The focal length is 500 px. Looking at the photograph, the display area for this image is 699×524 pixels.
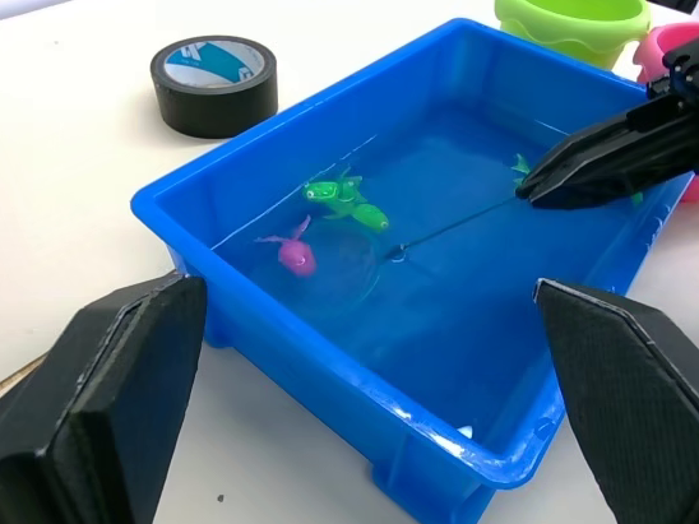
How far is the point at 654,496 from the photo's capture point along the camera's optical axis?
0.06m

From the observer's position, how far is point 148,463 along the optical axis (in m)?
0.07

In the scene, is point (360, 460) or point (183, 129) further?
point (183, 129)

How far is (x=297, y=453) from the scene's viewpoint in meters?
0.21

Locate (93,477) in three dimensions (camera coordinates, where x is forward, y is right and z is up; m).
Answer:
(0.060, -0.031, -0.026)

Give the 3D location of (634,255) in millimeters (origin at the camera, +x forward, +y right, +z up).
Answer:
(181, 104, 2)

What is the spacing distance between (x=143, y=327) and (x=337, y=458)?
0.506ft

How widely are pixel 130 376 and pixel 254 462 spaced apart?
0.15 m

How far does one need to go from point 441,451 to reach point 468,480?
0.02 m

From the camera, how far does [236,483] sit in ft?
0.64

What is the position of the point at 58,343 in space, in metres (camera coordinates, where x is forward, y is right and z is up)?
(0.066, -0.038, -0.011)

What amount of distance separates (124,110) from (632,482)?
1.273 feet

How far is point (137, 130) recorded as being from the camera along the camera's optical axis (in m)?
0.35

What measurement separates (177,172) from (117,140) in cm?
15.9

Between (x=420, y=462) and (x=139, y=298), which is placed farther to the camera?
(x=420, y=462)

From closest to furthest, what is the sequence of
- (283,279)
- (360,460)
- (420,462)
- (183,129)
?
(420,462) → (360,460) → (283,279) → (183,129)

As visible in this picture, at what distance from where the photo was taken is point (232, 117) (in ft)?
1.08

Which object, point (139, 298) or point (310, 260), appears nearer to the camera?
point (139, 298)

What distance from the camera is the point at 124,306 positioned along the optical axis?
73mm

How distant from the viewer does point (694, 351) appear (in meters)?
0.07

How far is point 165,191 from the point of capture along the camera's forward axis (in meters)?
0.21

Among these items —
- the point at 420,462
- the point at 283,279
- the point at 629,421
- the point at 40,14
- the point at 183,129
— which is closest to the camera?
the point at 629,421

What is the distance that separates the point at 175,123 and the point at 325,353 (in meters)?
0.24
